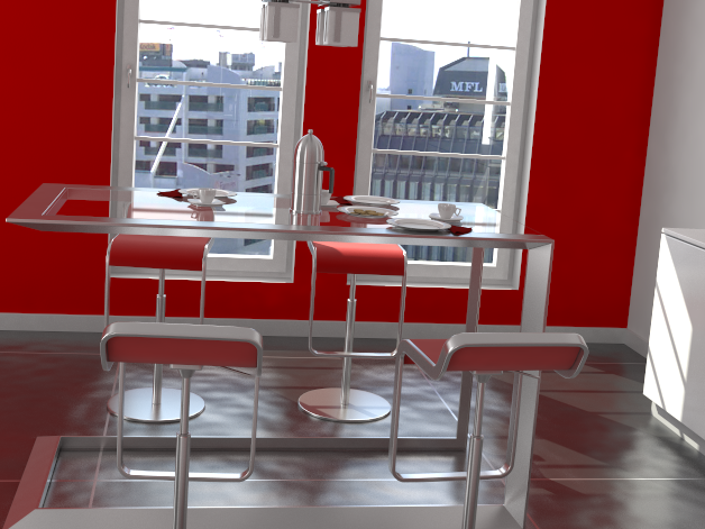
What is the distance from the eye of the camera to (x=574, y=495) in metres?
3.73

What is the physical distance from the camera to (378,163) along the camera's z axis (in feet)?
18.3

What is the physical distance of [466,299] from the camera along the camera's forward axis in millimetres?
5690

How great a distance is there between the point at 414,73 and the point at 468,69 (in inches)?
12.2

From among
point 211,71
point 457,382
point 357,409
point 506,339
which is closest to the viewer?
point 506,339

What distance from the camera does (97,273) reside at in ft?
17.4

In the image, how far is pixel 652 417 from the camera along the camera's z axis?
183 inches

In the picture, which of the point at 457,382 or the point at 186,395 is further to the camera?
the point at 457,382

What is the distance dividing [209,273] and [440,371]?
3.11 m

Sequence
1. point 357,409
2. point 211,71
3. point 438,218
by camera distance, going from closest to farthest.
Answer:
1. point 438,218
2. point 357,409
3. point 211,71

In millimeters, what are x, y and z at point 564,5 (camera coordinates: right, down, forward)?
(1168, -1430, 5429)

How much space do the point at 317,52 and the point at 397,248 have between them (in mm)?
1475

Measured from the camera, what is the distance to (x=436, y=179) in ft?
18.5

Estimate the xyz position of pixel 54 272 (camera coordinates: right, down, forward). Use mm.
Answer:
(-1578, 40, 5273)

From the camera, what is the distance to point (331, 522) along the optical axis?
3329mm

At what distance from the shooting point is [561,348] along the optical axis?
8.76ft

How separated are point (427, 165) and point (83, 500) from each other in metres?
2.91

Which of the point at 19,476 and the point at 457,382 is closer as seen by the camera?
the point at 19,476

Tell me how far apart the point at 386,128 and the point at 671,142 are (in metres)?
1.56

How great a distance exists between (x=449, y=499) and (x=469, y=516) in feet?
2.33

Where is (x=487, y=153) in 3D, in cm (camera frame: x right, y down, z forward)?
(77, -64, 566)

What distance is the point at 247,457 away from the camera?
3863 millimetres

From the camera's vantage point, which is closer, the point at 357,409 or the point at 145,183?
the point at 357,409
